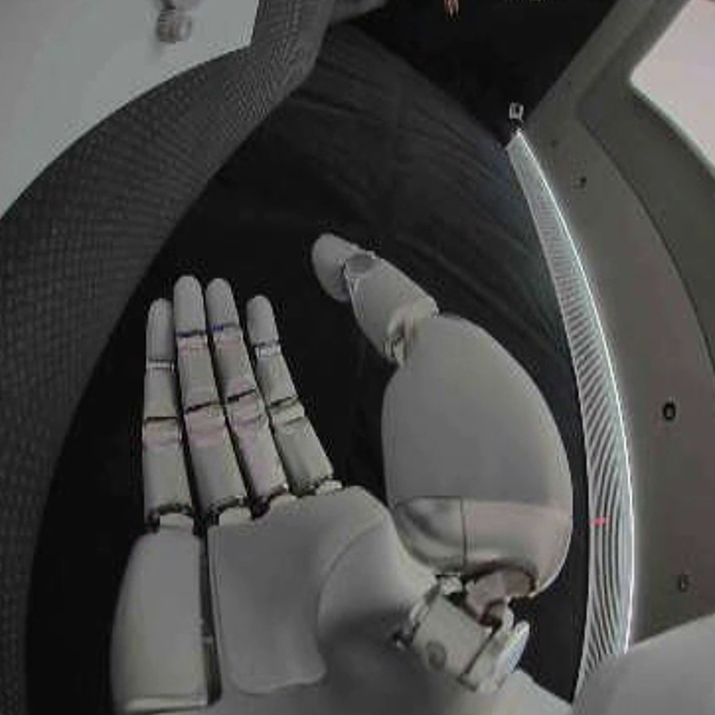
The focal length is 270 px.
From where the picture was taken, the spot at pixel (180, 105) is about 168 millimeters away.
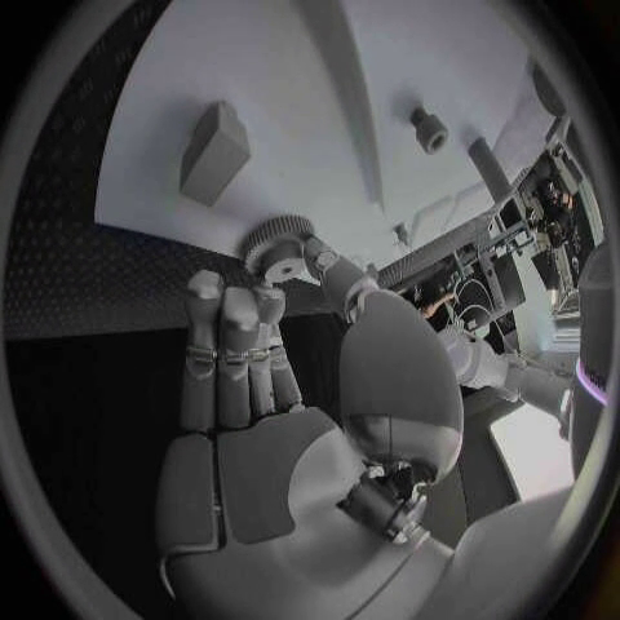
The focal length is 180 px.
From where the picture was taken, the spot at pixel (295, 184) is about 90 millimeters away.
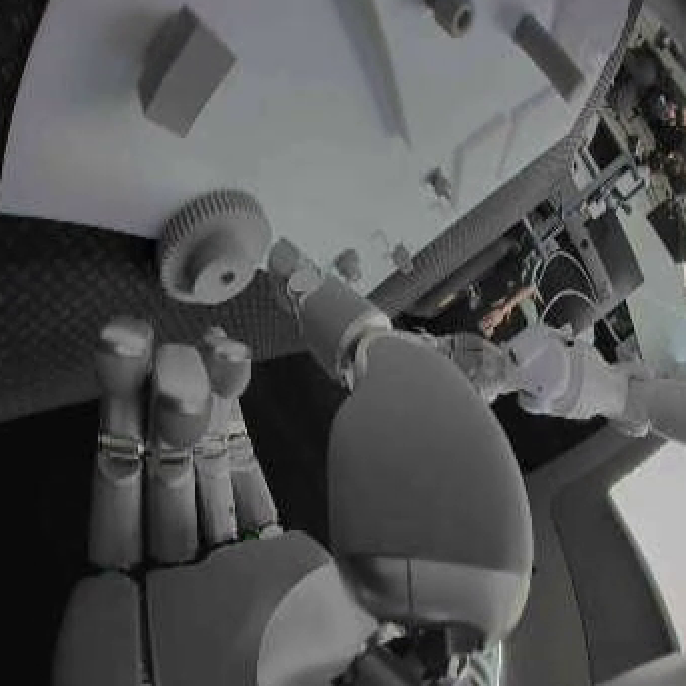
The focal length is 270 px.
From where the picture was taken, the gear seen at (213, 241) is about 110 millimeters away.
